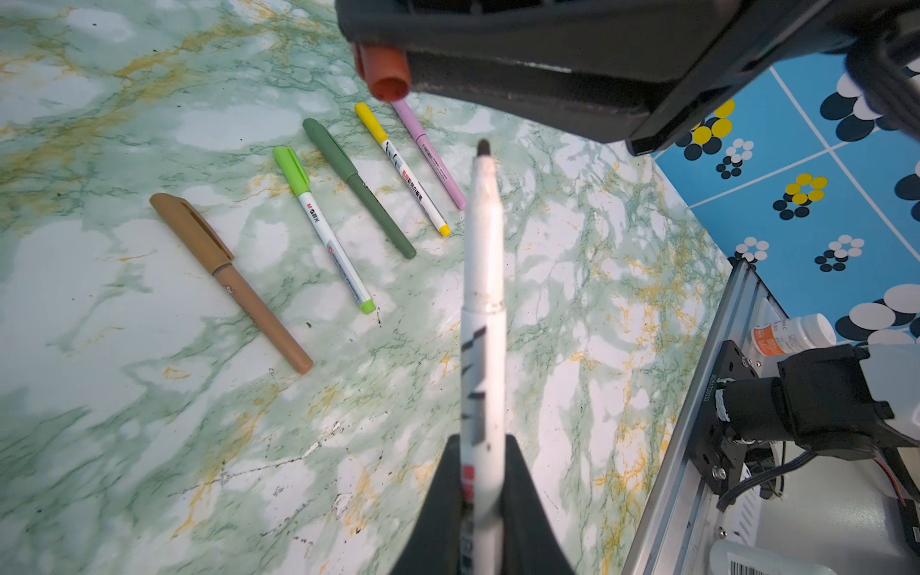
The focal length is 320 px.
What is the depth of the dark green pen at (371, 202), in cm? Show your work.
True size ≈ 13.8 cm
Opposite edges: (306, 119), (413, 256)
Size in pixels = √((413 − 306)² + (256 − 119)²) = 174 px
Depth = focal length × true size / size in pixels = 320 × 13.8 / 174 = 25.4 cm
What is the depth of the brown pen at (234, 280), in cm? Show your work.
True size ≈ 13.7 cm
Opposite edges: (162, 193), (309, 369)
Size in pixels = √((309 − 162)² + (369 − 193)²) = 229 px
Depth = focal length × true size / size in pixels = 320 × 13.7 / 229 = 19.1 cm
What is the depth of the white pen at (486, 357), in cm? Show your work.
True size ≈ 1.0 cm
Opposite edges: (461, 357), (505, 357)
Size in pixels = 505 − 461 = 44 px
Depth = focal length × true size / size in pixels = 320 × 1.0 / 44 = 7.3 cm
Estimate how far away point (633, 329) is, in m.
0.381
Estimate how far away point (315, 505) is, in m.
0.191
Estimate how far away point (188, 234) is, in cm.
20.0
